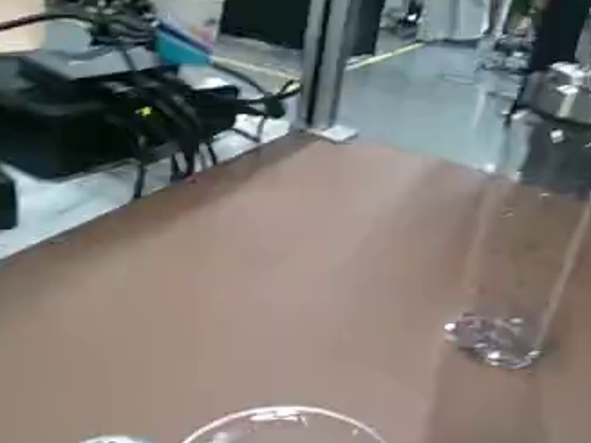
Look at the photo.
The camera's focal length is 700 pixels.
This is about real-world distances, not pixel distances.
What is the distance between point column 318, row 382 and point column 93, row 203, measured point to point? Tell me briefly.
Close to 0.278 m.

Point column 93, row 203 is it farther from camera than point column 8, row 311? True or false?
True.

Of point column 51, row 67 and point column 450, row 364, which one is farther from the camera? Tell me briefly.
Looks like point column 51, row 67.

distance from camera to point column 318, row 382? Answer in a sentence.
I'd estimate 0.373 m.

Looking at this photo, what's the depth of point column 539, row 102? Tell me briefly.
Close to 0.368 m.

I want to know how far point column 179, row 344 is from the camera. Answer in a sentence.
Its depth is about 0.388 m.

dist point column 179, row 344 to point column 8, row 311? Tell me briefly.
Roughly 0.097 m.

